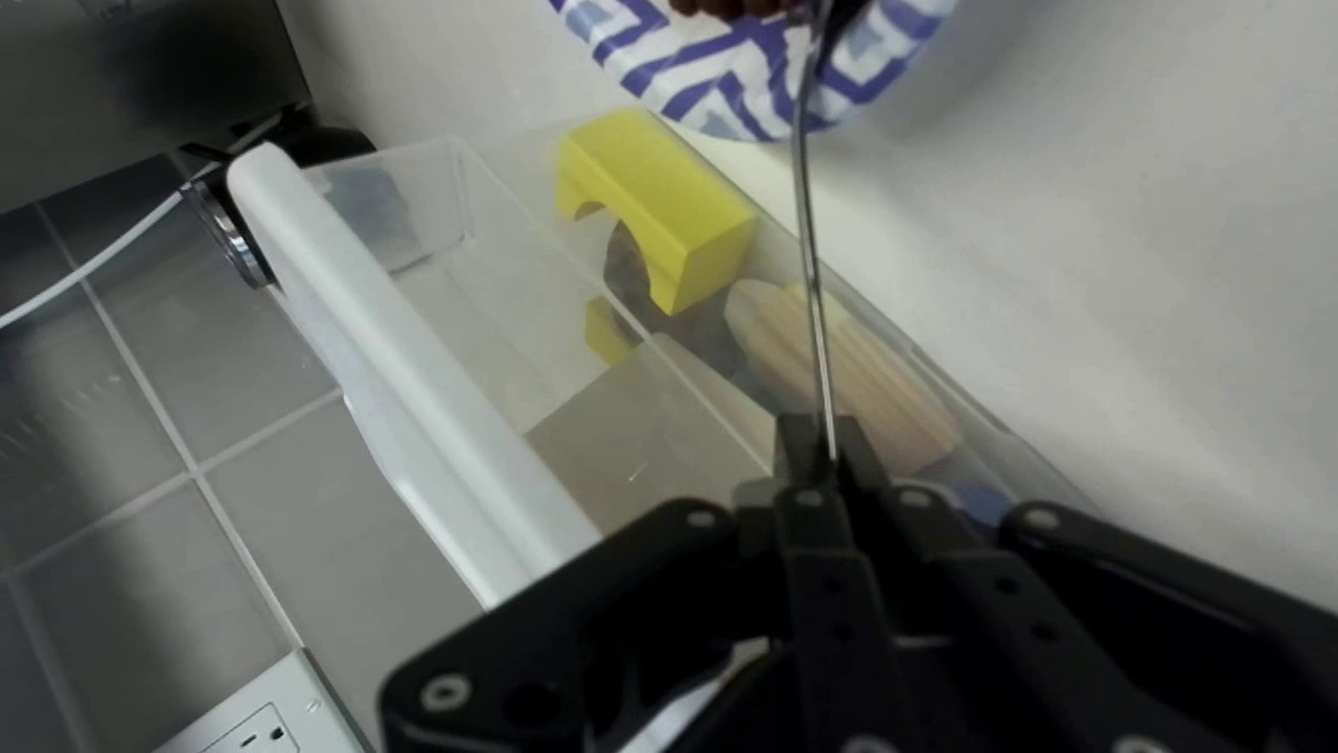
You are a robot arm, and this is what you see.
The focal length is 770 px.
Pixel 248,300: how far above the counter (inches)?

Around 4.8 inches.

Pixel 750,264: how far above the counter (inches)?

Around 0.6 inches.

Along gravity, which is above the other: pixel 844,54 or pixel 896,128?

Pixel 844,54.

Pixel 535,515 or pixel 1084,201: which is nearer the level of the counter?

Pixel 1084,201.

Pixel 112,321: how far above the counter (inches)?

Around 8.0 inches.

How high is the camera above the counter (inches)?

Around 5.7 inches.

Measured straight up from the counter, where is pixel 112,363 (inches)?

Around 8.5 inches.

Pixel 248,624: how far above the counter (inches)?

Around 8.7 inches.

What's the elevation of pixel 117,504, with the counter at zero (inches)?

Around 9.8 inches.

